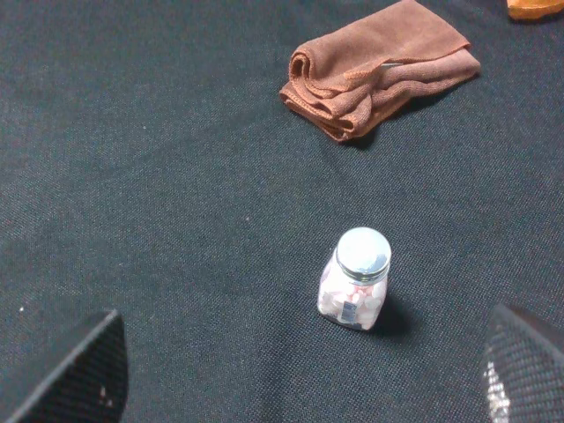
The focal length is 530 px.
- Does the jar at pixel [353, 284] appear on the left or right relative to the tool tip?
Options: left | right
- right
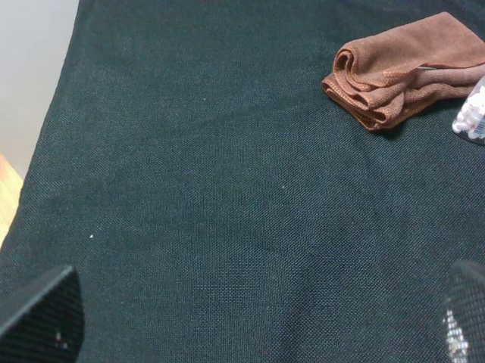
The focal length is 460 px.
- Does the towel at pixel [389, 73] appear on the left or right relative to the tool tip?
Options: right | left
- right
